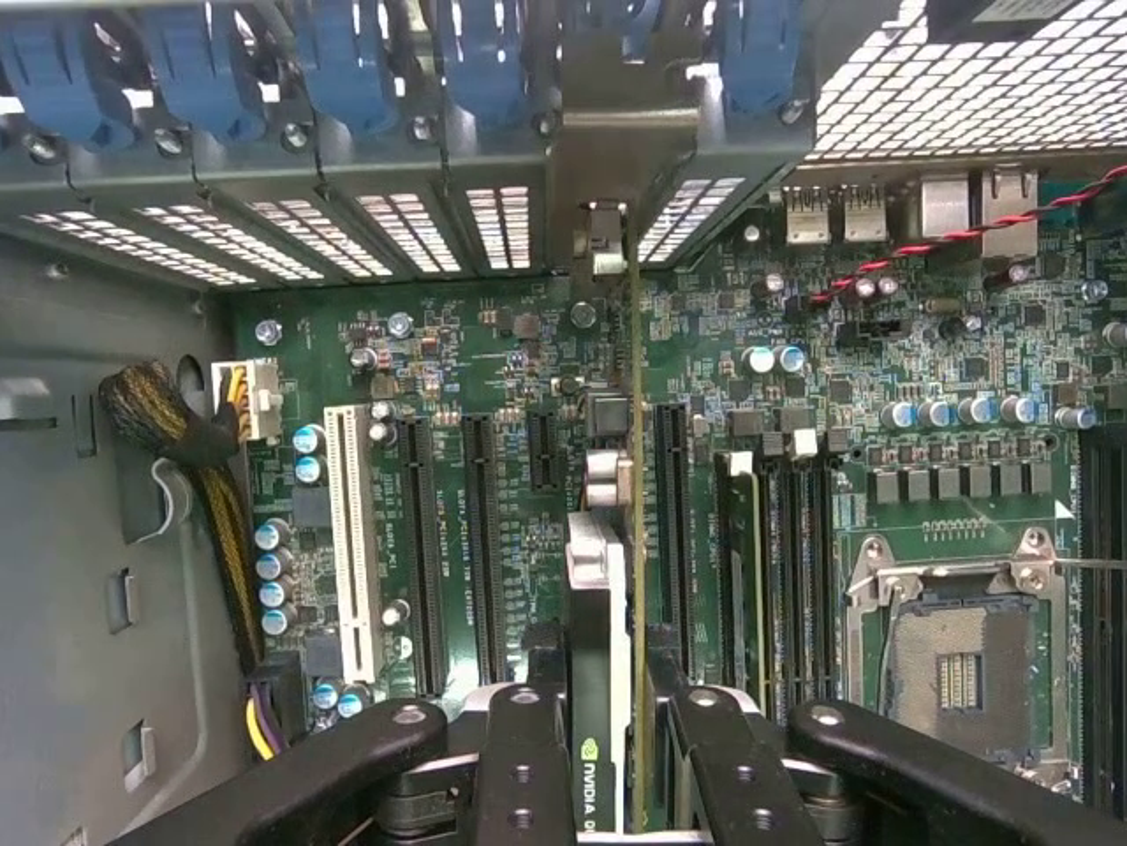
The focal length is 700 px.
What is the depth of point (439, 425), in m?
0.223
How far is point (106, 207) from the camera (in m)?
0.122
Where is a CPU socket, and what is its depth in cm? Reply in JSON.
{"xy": [960, 660], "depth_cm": 23.3}
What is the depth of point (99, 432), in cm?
16.0
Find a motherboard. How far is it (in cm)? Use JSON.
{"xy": [460, 353], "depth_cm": 22.3}
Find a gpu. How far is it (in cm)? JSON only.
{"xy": [594, 564], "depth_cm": 13.5}
